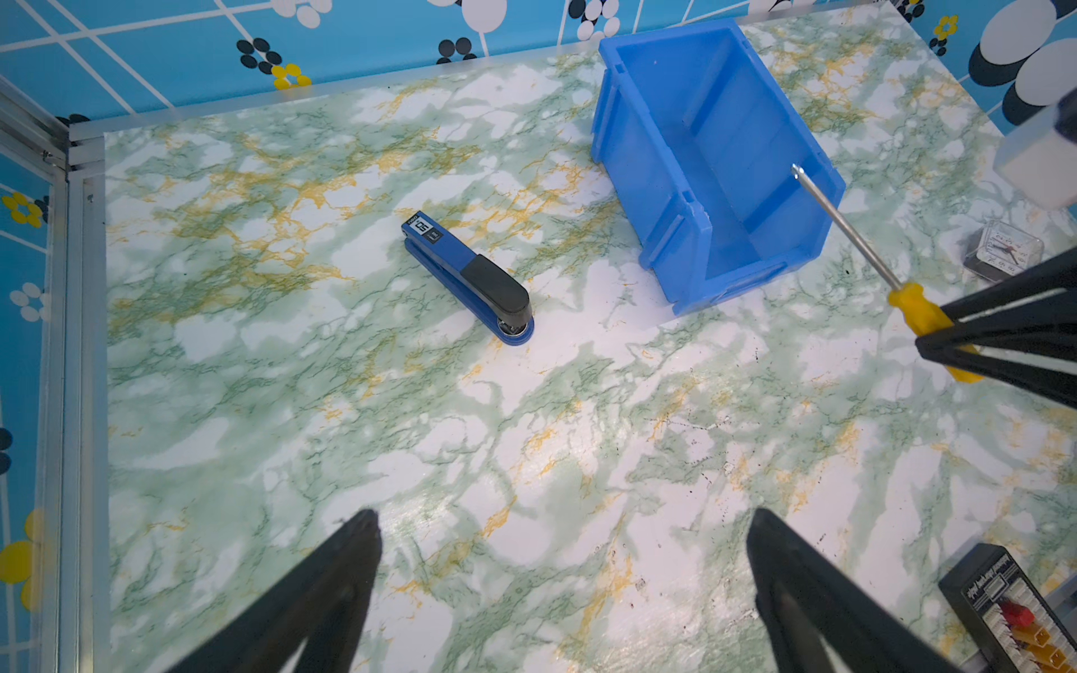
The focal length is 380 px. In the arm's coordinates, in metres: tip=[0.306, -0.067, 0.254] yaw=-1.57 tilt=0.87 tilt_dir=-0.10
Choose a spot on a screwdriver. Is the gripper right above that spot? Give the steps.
Screwdriver: at (925, 316)
Spot straight below the gripper: (520, 498)
Gap right in the picture ≈ 0.228 m
Gap up in the picture ≈ 0.093 m
Picture right, in the arm's axes = (cos(yaw), sin(yaw)) = (cos(-1.57), sin(-1.57)) = (0.001, -1.000)
Picture up, in the arm's axes = (-sin(yaw), cos(yaw)) = (1.000, 0.001)
Move = gap right × picture right + gap up × picture up = 0.228 × (0.001, -1.000) + 0.093 × (1.000, 0.001) = (0.093, -0.228) m
Target = tip + move = (0.306, -0.067) + (0.093, -0.228) = (0.399, -0.295) m
Distance to move = √(0.093² + (-0.228)²) = 0.246 m
Lined up (within 0.02 m)? 0.246 ≥ 0.02, so no
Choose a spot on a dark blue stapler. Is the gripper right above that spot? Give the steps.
Dark blue stapler: at (480, 284)
Spot straight below the gripper: (520, 498)
Gap right in the picture ≈ -0.041 m
Gap up in the picture ≈ 0.154 m
Picture right, in the arm's axes = (cos(yaw), sin(yaw)) = (cos(-1.57), sin(-1.57)) = (0.001, -1.000)
Picture up, in the arm's axes = (-sin(yaw), cos(yaw)) = (1.000, 0.001)
Move = gap right × picture right + gap up × picture up = -0.041 × (0.001, -1.000) + 0.154 × (1.000, 0.001) = (0.154, 0.041) m
Target = tip + move = (0.306, -0.067) + (0.154, 0.041) = (0.460, -0.026) m
Distance to move = √(0.154² + 0.041²) = 0.159 m
Lined up (within 0.02 m)? 0.159 ≥ 0.02, so no
